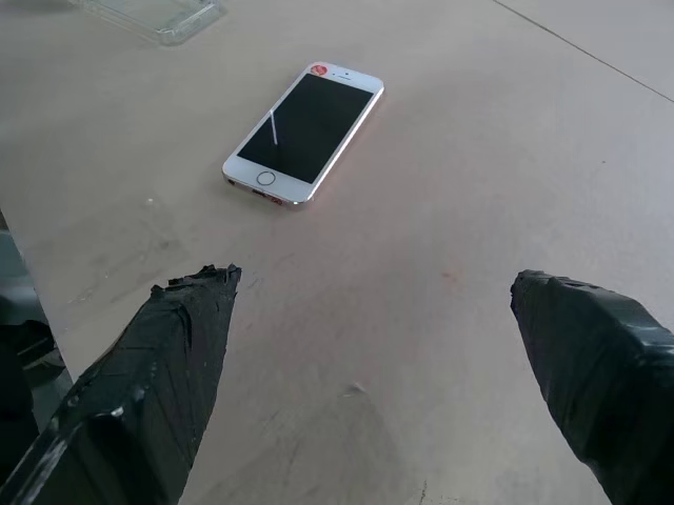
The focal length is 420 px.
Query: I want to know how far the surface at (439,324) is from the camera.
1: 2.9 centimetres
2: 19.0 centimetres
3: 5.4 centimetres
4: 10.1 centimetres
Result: 2
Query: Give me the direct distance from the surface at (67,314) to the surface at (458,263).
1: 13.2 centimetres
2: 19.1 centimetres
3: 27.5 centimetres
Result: 2
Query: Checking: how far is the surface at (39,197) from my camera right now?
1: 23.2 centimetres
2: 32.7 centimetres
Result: 1
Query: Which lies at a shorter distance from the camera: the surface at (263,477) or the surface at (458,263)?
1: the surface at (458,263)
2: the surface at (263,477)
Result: 2
